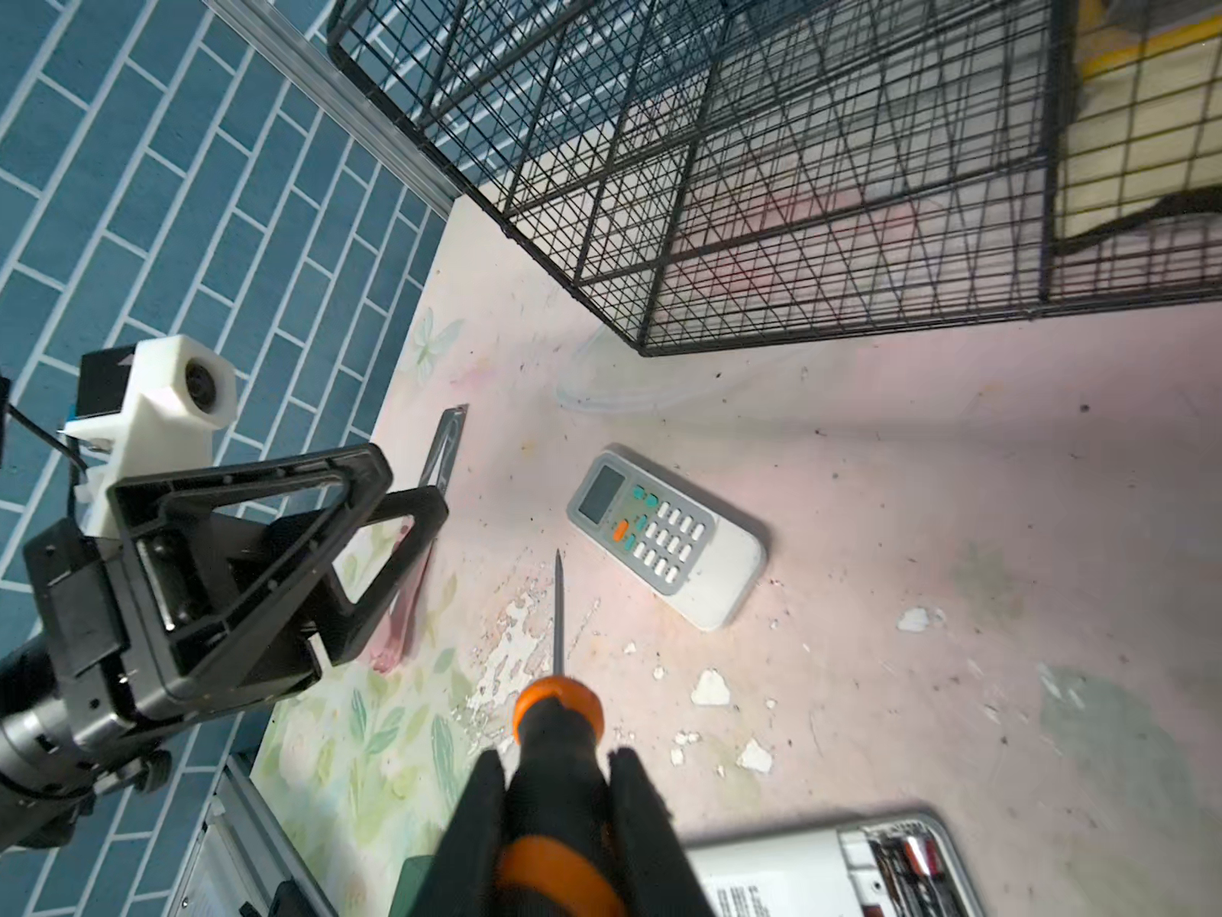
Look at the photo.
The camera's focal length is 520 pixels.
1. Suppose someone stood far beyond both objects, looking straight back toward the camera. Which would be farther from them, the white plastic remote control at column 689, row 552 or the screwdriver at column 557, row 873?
the screwdriver
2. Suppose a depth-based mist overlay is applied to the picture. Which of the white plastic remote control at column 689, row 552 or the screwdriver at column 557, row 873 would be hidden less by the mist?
the screwdriver
